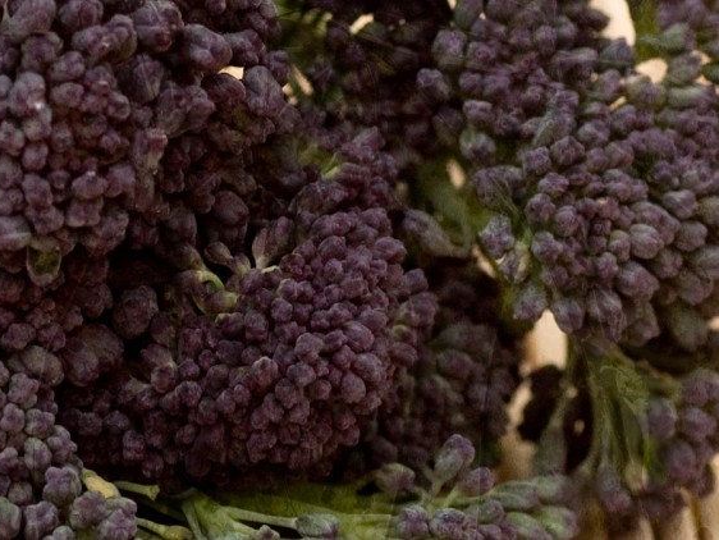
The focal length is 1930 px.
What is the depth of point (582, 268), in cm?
25.0
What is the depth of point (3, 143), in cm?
22.7
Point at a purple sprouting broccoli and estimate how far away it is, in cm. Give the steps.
Location: (262, 343)
Edge pixels: (94, 466), (401, 241)
Apparent span = √((401 − 94)² + (466 − 241)²) = 381 px
True span ≈ 5.0 cm
Depth = focal length × true span / apparent span = 1930 × 5.0 / 381 = 25.3 cm
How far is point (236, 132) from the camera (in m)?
0.249
